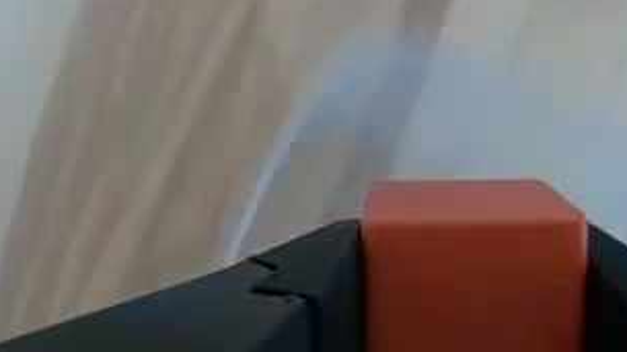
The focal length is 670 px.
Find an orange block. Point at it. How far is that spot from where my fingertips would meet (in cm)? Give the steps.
Where the fingertips would meet: at (457, 256), depth ≈ 11.0 cm
Orange block: at (473, 243), depth ≈ 8.5 cm
Forward = object depth - fingertip depth = 8.5 - 11.0 = -2.5 cm
Right of the fingertips ≈ 0.0 cm
Down from the fingertips ≈ -0.6 cm
Distance = √(forward² + right² + down²) = √((-2.5)² + 0.0² + (-0.6)²) = 2.6 cm
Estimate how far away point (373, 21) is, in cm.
23.6
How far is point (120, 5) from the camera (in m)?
0.21
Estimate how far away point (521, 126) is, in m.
0.26
